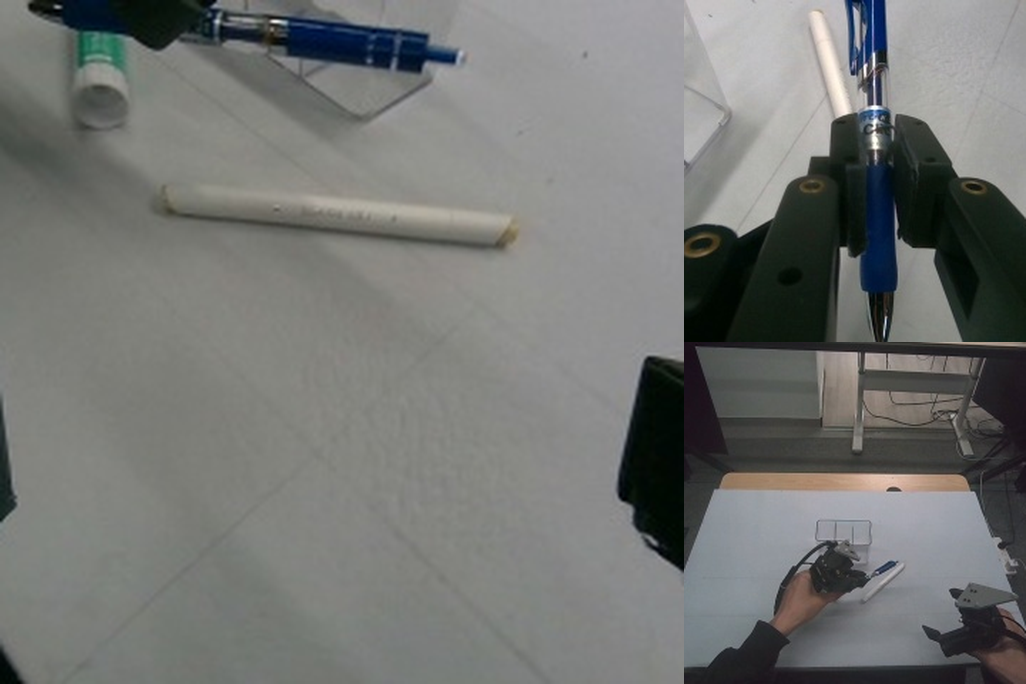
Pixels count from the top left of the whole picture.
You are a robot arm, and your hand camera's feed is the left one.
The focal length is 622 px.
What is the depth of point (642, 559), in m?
0.193
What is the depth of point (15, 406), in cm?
21.3
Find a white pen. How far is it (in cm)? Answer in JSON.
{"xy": [337, 215], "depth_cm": 25.2}
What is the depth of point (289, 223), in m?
0.257
